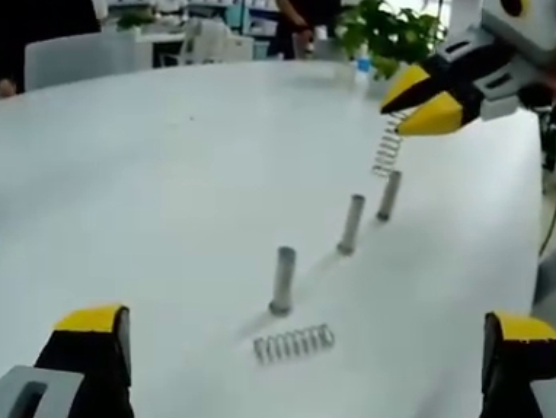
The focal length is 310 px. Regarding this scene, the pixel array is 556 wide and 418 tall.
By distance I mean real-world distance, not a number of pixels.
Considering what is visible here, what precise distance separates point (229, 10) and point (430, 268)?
4626mm

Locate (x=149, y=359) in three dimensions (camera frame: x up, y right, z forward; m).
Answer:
(-0.100, -0.087, 0.175)

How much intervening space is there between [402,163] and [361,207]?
25.6 cm

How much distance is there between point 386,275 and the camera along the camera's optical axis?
0.258 meters

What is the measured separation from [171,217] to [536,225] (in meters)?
0.476

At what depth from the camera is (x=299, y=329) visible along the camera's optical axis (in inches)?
8.23

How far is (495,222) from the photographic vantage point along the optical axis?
13.22 inches

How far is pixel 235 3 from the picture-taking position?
3744 millimetres

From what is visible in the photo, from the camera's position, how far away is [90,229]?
0.892 ft

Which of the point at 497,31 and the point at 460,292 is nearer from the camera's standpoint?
the point at 497,31

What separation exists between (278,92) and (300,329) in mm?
725

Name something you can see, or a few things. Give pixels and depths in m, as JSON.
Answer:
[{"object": "loose spring", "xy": [293, 344], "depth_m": 0.199}]

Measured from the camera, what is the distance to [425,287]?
0.246m

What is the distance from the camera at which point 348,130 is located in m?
0.584

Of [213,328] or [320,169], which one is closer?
[213,328]

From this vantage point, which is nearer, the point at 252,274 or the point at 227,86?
the point at 252,274

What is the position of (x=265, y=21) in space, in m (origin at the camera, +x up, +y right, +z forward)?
(2.929, -0.268, 4.224)

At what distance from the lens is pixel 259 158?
1.438 ft
